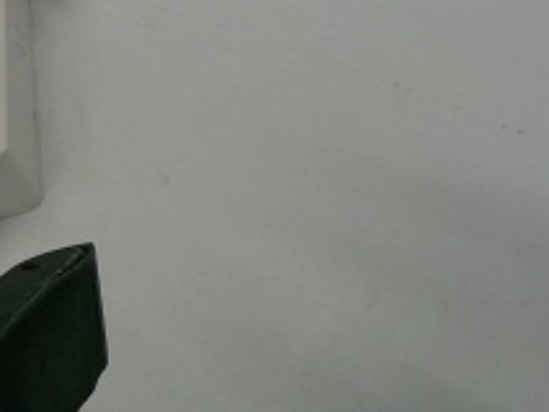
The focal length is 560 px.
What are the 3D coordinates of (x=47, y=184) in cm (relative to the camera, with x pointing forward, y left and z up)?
(18.3, 7.2, 0.7)

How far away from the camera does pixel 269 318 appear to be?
144 millimetres

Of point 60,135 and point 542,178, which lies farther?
point 60,135

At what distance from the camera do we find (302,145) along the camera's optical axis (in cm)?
18.4

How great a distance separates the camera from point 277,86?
20.5 centimetres

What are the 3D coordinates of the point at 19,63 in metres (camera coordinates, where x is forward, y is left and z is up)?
(0.203, 0.089, 0.050)

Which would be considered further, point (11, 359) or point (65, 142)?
point (65, 142)

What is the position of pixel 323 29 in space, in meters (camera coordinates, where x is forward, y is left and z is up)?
(0.226, -0.020, 0.071)

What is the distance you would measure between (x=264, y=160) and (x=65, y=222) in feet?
0.21

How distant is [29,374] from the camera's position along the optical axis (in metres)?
0.07

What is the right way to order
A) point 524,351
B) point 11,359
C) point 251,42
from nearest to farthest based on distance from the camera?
point 11,359 < point 524,351 < point 251,42

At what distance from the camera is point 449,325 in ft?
0.45

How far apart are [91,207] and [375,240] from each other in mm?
87

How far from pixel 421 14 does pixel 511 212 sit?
0.350ft

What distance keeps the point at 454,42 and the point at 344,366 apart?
14.0 centimetres

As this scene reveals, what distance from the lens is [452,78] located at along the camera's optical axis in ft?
0.66

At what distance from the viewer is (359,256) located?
0.15 metres

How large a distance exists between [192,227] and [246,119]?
0.159ft

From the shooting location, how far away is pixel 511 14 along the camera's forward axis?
0.22m

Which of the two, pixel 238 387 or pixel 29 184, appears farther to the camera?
pixel 29 184

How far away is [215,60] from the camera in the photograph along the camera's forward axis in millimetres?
218

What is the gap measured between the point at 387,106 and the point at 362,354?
0.304 ft

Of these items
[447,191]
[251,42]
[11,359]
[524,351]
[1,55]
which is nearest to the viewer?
[11,359]
